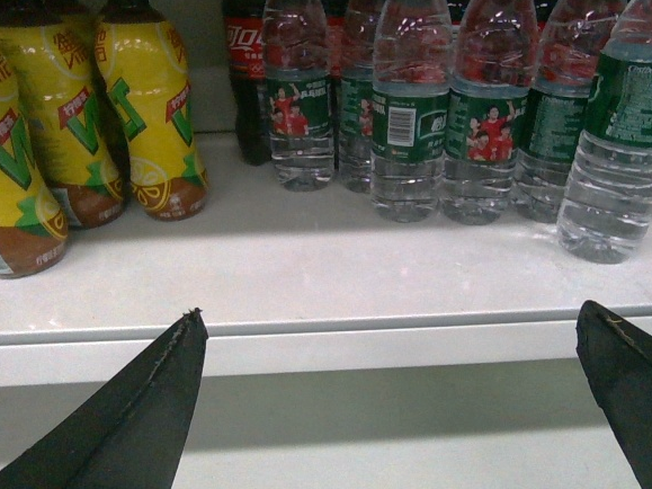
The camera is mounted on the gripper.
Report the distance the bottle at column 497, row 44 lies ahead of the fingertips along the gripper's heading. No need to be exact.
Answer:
Around 28cm forward.
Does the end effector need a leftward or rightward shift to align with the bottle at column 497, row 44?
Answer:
Going by the photo, right.
